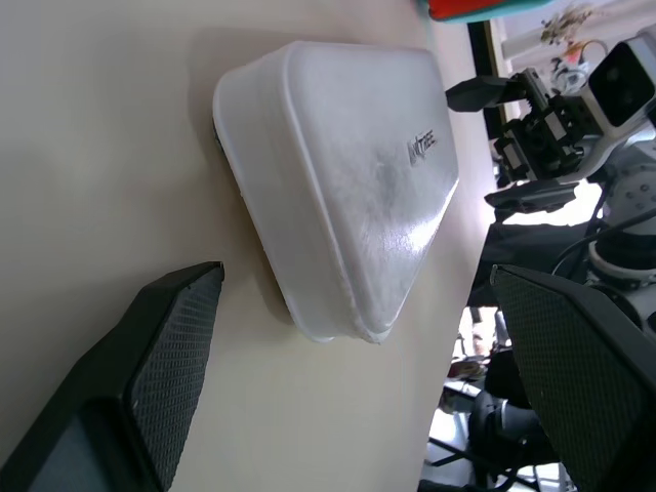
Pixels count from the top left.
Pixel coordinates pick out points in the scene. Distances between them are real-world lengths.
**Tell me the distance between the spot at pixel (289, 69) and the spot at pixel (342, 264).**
about 0.048m

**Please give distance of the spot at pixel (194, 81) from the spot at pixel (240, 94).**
about 0.017m

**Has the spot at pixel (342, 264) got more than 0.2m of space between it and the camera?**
no

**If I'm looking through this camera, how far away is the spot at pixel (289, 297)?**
about 0.118m

